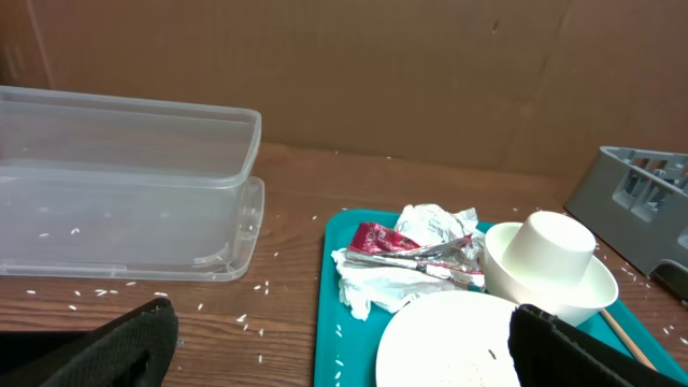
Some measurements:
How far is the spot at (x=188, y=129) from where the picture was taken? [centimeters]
41.7 cm
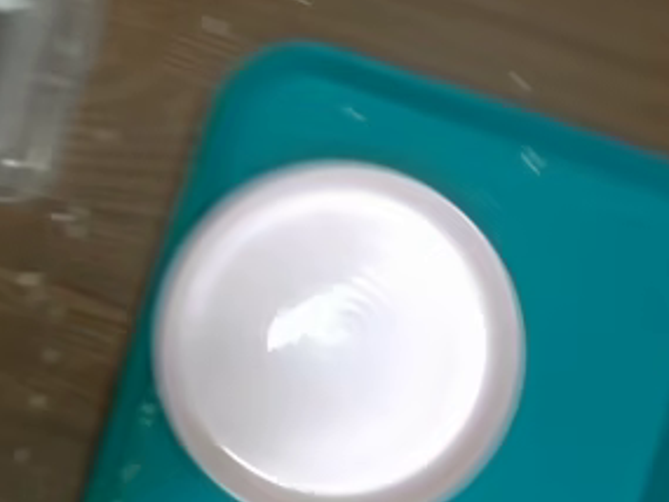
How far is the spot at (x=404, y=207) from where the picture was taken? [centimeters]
41.7 cm
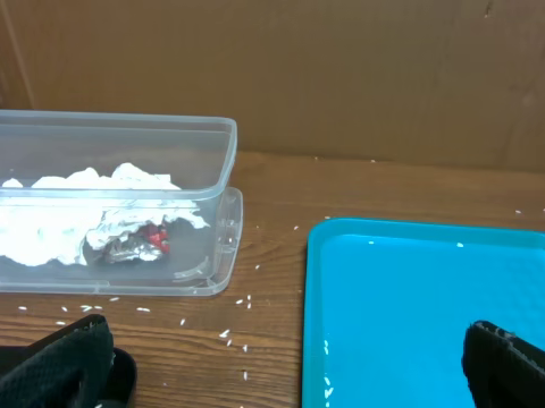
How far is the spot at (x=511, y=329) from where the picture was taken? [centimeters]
30.2 cm
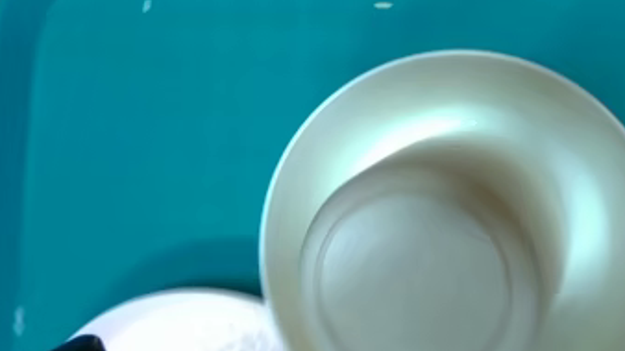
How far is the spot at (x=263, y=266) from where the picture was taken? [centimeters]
18.9 cm
